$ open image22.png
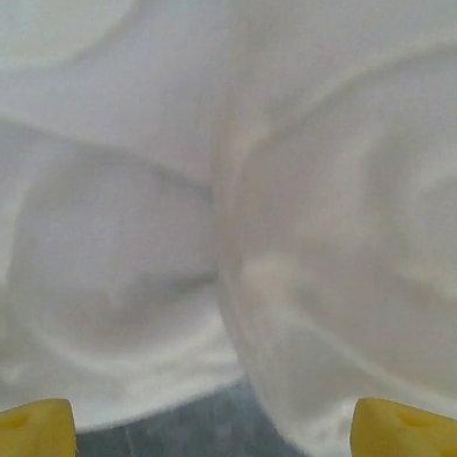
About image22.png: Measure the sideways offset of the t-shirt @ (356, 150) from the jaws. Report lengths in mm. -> right by 38 millimeters
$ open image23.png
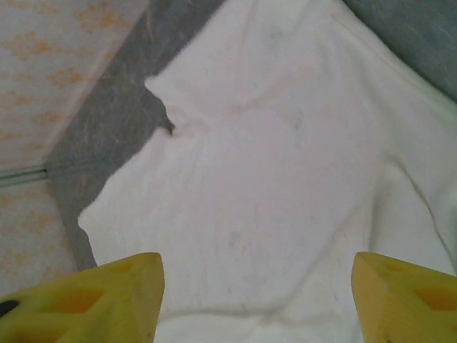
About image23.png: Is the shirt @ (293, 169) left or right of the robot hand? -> right
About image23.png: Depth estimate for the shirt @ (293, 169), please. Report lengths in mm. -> 273 millimeters
